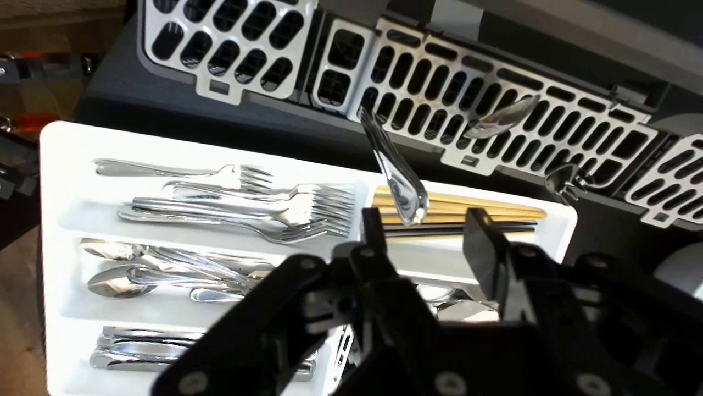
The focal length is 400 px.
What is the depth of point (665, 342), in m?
0.10
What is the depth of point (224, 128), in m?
0.38
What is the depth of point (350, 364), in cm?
46.7
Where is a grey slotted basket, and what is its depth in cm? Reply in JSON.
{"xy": [406, 82], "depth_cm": 25.1}
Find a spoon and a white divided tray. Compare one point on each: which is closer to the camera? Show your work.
Spoon: pixel (502, 117), depth ≈ 25.3 cm
White divided tray: pixel (71, 164), depth ≈ 35.6 cm
Depths: 25.3 < 35.6
Closer: spoon
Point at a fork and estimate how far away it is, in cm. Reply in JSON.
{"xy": [568, 180], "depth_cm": 29.3}
